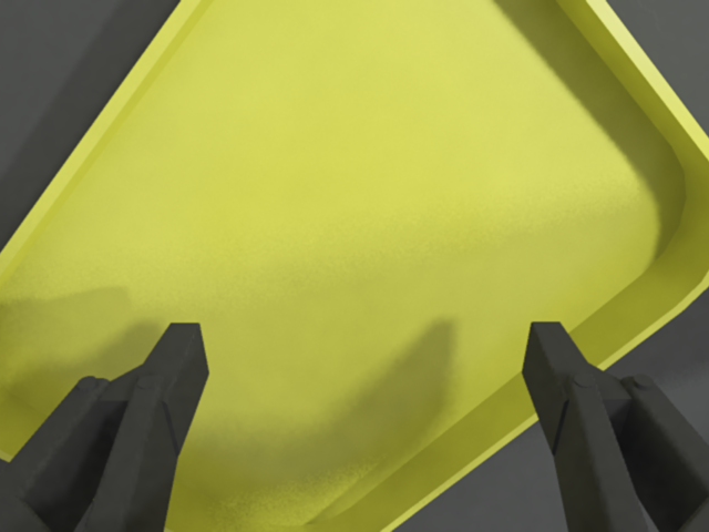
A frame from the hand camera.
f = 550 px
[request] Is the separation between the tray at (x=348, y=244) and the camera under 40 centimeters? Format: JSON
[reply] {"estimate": true}
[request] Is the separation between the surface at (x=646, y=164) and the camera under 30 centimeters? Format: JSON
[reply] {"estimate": true}
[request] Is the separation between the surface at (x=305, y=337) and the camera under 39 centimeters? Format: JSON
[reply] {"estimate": true}
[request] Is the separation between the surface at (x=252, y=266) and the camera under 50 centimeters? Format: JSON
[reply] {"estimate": true}
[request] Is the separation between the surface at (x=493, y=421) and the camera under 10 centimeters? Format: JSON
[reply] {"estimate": false}
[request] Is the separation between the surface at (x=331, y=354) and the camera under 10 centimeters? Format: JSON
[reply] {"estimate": false}
